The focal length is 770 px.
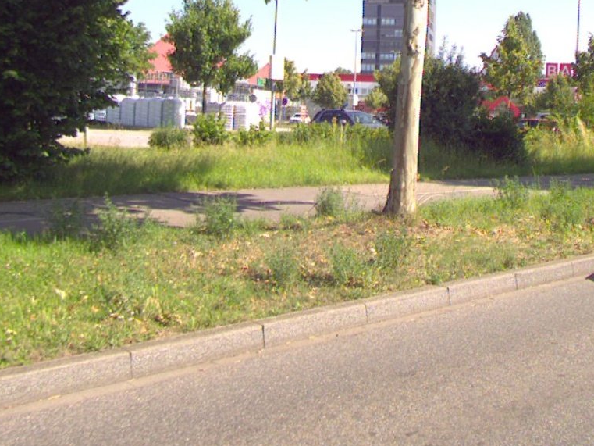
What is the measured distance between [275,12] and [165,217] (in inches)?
1212

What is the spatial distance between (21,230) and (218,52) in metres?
32.7

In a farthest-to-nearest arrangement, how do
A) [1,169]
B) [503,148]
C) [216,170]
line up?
[503,148], [216,170], [1,169]

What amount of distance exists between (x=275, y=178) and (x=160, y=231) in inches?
281

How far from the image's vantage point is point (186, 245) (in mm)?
8337

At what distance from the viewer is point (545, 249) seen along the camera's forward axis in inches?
324

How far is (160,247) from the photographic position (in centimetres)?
803

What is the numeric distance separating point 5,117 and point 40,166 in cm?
100

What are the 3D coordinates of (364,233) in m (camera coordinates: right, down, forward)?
(0.76, 0.11, 8.77)

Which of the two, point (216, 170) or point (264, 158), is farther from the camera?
point (264, 158)

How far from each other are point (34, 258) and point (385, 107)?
1630 centimetres

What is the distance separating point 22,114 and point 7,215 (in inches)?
104

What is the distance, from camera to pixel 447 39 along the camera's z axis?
72.1 ft

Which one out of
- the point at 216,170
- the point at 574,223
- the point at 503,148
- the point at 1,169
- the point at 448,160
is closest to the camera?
the point at 574,223

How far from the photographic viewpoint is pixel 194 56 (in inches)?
1570

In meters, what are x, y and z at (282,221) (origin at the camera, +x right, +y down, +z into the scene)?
(-0.19, -0.03, 10.18)

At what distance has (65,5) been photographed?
41.1 feet

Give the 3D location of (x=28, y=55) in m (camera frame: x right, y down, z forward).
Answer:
(-4.41, -2.64, 12.53)

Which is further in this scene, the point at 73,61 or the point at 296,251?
the point at 73,61

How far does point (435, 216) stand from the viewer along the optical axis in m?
9.54

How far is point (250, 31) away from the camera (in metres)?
42.6

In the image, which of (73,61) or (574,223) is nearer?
(574,223)

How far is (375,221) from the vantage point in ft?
29.7
